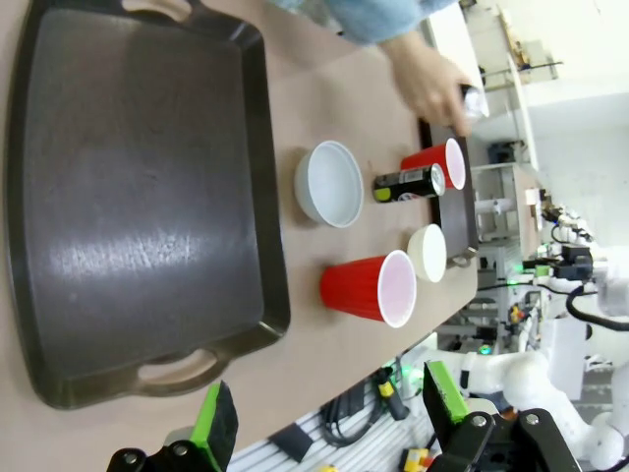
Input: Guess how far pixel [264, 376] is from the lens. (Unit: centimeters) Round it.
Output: around 42 cm
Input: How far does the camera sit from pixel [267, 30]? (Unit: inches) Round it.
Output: around 17 in
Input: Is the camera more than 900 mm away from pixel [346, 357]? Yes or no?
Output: no
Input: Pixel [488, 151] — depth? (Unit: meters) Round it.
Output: around 3.94 m
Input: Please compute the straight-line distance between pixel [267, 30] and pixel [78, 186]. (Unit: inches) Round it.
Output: around 13 in
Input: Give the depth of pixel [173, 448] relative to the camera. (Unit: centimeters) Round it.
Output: around 9 cm
